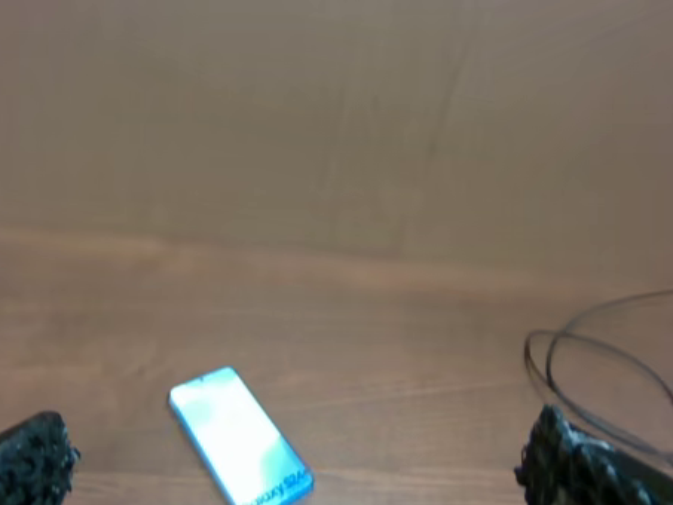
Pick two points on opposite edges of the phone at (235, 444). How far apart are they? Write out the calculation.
True size ≈ 7.2 cm
Edges: (206, 462), (272, 422)
Size in the image = √((272 − 206)² + (462 − 422)²) = 77 px
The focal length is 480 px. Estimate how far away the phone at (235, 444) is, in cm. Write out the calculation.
Depth = focal length × true size ÷ size in the image = 480 × 7.2 ÷ 77 = 44.9 cm
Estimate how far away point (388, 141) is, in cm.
65.2
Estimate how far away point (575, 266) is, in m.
0.834
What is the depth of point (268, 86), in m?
0.586
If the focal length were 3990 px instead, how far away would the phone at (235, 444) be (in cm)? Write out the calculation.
Depth = focal length × true size ÷ size in the image = 3990 × 7.2 ÷ 77 = 373.1 cm
